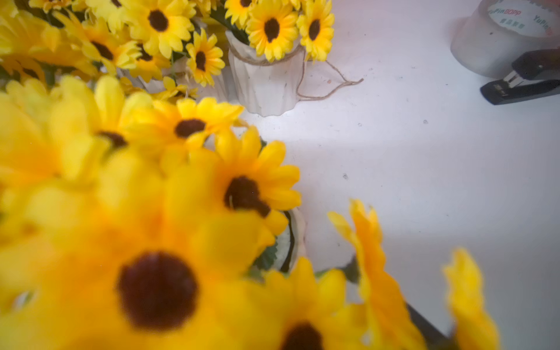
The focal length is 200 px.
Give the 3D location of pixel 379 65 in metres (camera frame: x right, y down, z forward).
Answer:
(0.163, -0.153, 0.293)

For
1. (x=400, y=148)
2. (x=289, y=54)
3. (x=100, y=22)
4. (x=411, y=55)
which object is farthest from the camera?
(x=411, y=55)

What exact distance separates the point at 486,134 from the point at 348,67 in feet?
0.614

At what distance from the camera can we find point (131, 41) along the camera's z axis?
14.6cm

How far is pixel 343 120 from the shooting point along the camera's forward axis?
252 millimetres

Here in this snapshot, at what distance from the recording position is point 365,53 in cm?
30.5

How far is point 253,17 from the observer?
0.477 ft

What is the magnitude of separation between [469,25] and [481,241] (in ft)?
0.896

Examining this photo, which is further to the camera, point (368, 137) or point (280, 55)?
point (368, 137)

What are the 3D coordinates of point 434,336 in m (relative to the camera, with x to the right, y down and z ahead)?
(0.052, 0.048, 0.062)

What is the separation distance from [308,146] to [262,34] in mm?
121

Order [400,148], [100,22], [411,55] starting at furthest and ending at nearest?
[411,55]
[400,148]
[100,22]

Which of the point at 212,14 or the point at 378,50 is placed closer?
the point at 212,14

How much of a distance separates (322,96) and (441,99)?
0.521 feet

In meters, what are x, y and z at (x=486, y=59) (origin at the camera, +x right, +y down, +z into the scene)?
(0.282, -0.141, 0.257)

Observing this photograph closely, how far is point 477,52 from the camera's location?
260mm

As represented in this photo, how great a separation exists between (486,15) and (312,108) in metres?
0.248

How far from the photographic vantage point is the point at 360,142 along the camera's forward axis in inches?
9.32

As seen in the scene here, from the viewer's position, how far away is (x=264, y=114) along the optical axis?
0.841ft

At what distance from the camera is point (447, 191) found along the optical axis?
0.209m

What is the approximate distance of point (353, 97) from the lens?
0.268 meters

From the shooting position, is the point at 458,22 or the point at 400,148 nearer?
the point at 400,148

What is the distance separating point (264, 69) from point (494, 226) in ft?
0.890
